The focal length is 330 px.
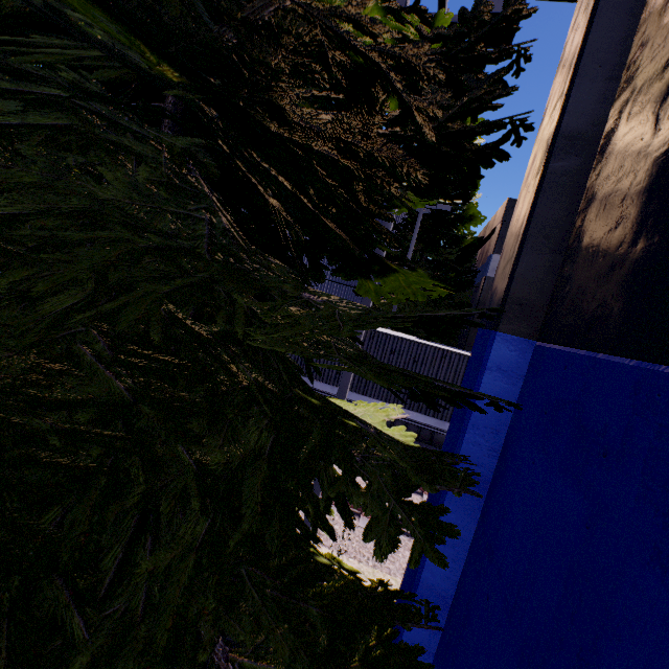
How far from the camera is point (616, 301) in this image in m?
2.65

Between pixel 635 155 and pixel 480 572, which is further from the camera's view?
pixel 480 572

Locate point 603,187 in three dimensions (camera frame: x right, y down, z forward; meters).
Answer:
(2.75, -1.50, 3.41)

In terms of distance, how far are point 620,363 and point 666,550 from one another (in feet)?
3.95

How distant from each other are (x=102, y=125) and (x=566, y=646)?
4.86 m

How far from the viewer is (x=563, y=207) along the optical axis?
3918 mm

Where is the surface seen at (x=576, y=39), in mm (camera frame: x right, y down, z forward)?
(2956, -3607, 4086)

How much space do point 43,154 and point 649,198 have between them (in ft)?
13.5

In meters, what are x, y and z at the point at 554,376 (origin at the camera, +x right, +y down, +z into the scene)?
(2.19, 0.42, 3.33)

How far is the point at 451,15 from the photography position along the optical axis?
14.5ft

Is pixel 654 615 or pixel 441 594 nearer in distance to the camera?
pixel 654 615

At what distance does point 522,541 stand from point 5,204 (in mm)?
4324

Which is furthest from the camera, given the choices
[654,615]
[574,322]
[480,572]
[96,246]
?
[480,572]

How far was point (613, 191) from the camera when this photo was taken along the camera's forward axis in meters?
3.20

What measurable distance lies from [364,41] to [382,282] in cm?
274

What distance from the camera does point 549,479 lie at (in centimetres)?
290

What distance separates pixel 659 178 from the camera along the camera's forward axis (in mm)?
2547

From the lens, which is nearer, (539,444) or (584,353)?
(584,353)

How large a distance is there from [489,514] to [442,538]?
217cm

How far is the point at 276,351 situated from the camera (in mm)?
2836

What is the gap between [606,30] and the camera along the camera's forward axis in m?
3.74

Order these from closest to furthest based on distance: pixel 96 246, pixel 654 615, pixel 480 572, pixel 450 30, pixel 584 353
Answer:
pixel 96 246, pixel 654 615, pixel 450 30, pixel 584 353, pixel 480 572

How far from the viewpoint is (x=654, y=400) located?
1990mm
